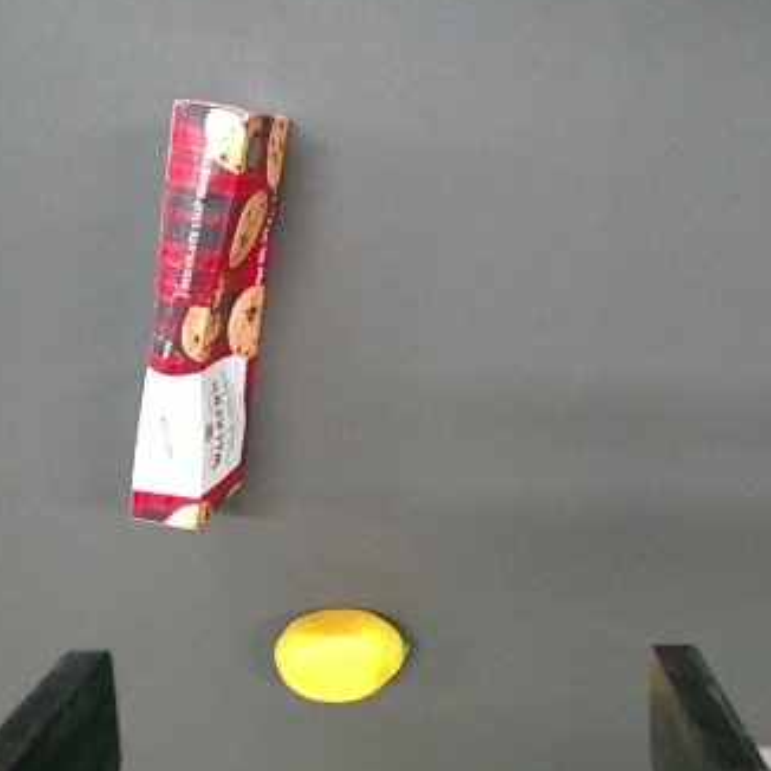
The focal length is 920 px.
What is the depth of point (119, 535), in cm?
58.9
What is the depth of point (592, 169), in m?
0.55
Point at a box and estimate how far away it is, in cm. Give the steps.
Pixel: (225, 166)
Edges: (177, 526), (232, 106)
Size in pixels = sqrt((232 - 177)^2 + (526 - 106)^2) = 424 px
True size ≈ 22.7 cm
Depth = focal length * true size / size in pixels = 920 * 22.7 / 424 = 49.3 cm
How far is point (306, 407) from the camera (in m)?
0.58
